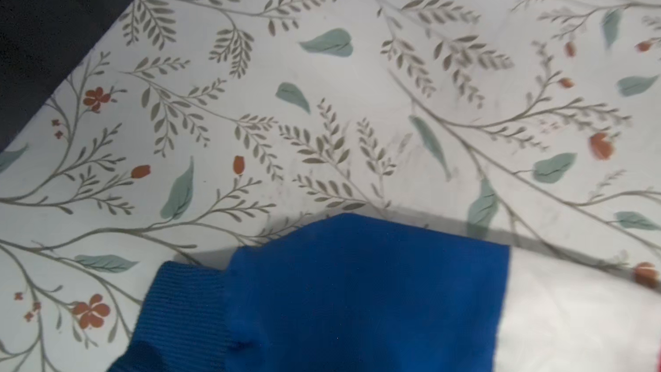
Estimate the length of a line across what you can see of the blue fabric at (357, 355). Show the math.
Real size ~ 16.1 cm
Edges: (123, 355), (492, 355)
Apparent size = 492 - 123 = 369 px
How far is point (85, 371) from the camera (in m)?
0.14
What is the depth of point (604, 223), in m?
0.17
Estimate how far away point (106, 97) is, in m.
0.16
